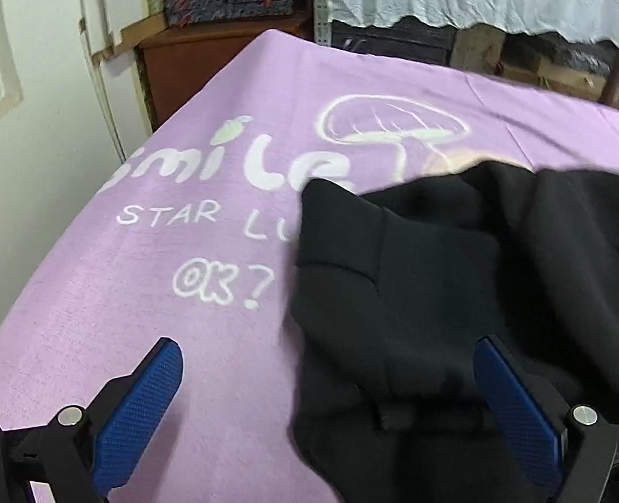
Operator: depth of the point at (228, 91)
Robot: around 36.1 centimeters
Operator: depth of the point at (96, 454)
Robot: around 5.9 centimeters
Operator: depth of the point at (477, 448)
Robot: around 13.0 centimeters
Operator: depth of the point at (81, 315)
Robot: around 18.6 centimeters
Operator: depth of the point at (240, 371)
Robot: around 16.8 centimeters
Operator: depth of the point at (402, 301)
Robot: around 16.0 centimeters
